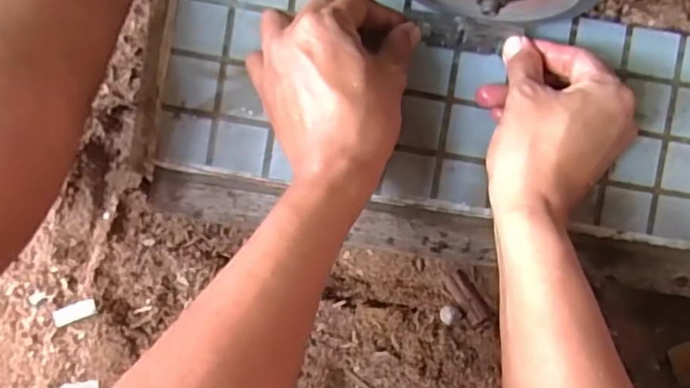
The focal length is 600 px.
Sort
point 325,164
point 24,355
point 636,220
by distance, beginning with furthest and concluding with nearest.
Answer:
point 24,355
point 636,220
point 325,164

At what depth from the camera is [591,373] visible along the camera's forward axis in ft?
0.933

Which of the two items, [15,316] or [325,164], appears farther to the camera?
[15,316]

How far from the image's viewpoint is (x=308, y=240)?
12.15 inches

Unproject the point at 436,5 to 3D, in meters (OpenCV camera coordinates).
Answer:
(0.062, -0.124, 0.409)

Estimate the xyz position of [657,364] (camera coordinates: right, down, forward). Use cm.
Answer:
(25.2, 13.7, 45.1)

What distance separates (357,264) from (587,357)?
8.59 inches

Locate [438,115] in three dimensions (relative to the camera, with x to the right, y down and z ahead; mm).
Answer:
(70, -56, 439)

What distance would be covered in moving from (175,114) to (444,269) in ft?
0.761

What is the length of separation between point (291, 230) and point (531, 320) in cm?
13.8

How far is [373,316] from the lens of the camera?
0.452 meters

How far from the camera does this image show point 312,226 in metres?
0.312

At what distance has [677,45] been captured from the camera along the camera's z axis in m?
0.435

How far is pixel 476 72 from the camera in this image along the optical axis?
440mm

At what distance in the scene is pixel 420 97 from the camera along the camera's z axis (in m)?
0.441

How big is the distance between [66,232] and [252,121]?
170mm

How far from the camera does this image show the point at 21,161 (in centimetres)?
34.8

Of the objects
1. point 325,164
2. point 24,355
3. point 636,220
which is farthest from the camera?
point 24,355

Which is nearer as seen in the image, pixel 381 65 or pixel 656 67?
pixel 381 65

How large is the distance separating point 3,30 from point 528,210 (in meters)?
0.303

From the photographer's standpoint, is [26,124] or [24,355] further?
[24,355]

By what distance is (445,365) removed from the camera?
1.492ft

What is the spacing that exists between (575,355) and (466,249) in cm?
15.2
